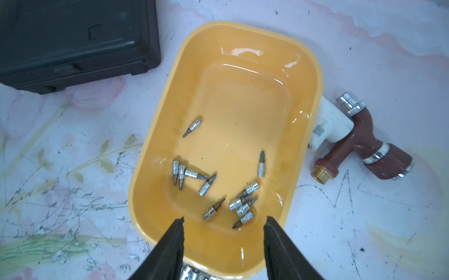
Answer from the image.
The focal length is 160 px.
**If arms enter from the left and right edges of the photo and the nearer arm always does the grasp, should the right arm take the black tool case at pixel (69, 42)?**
no

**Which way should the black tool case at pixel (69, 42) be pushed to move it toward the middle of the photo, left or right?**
right

